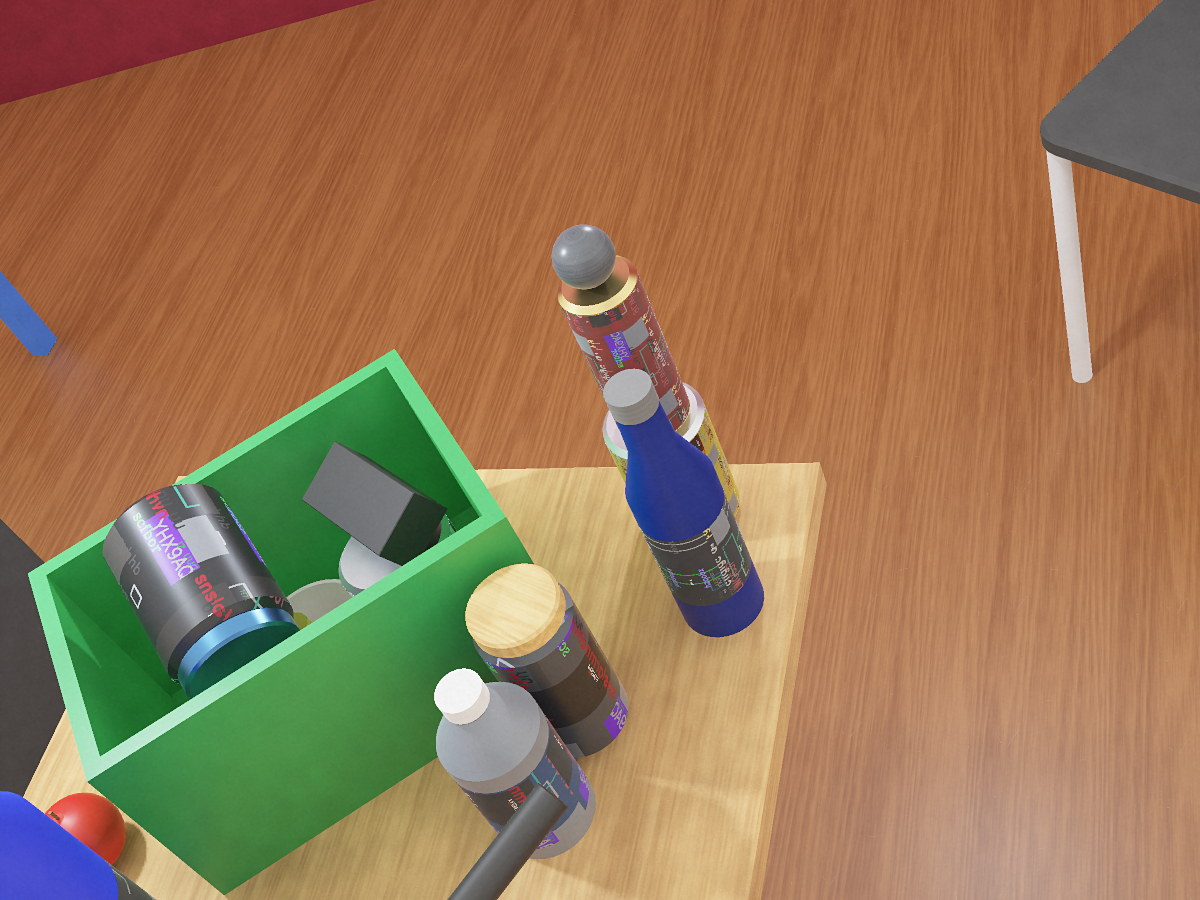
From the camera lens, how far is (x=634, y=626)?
105.2cm

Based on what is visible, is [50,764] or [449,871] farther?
[50,764]

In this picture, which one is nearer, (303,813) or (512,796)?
(512,796)

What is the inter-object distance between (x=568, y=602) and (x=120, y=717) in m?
0.321

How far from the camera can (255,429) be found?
8.646 ft

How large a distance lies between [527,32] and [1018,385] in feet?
4.984

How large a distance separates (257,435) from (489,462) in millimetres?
1354

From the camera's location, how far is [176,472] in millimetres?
2628

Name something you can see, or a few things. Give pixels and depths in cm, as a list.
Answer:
- jar (196, 584): 92.7 cm

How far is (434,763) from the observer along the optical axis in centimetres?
103.1

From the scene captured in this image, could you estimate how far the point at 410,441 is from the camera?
110.4cm

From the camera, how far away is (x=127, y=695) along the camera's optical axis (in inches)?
40.81

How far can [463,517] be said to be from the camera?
3.831 feet

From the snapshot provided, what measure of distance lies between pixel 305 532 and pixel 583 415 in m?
1.312

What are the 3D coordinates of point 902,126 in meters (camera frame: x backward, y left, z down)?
(-2.609, -0.536, -0.573)

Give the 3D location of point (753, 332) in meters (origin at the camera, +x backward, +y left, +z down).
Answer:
(-2.401, -0.250, -0.191)

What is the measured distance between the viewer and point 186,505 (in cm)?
96.3

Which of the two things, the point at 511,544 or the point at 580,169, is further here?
the point at 580,169
